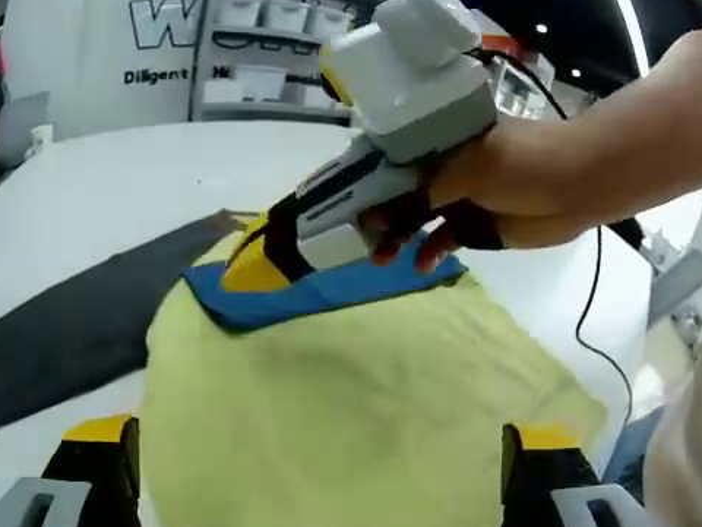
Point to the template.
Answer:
[27, 341]

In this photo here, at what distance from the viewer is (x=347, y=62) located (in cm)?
11.3

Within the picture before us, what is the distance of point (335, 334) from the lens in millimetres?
238

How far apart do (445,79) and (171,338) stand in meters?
0.226

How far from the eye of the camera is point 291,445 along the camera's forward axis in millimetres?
156

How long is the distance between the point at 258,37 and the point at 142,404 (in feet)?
9.303

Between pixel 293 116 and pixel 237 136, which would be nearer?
pixel 237 136

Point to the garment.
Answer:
(364, 435)

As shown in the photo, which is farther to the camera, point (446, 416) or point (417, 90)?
point (446, 416)

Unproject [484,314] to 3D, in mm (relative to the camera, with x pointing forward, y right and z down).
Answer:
(310, 145, 52)

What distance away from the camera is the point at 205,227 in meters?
0.321

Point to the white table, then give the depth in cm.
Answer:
(72, 188), 35.3 cm

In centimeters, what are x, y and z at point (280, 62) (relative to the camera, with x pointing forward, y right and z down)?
(227.9, -57.7, -179.2)

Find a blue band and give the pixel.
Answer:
(334, 290)

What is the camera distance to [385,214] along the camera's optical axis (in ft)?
0.497

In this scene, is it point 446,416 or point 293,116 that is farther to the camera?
point 293,116

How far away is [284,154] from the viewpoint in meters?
0.641

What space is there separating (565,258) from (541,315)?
1.067 ft

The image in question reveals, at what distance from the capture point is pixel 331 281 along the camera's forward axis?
0.291 m

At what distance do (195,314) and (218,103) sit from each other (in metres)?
2.022

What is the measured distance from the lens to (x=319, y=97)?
2.197 metres
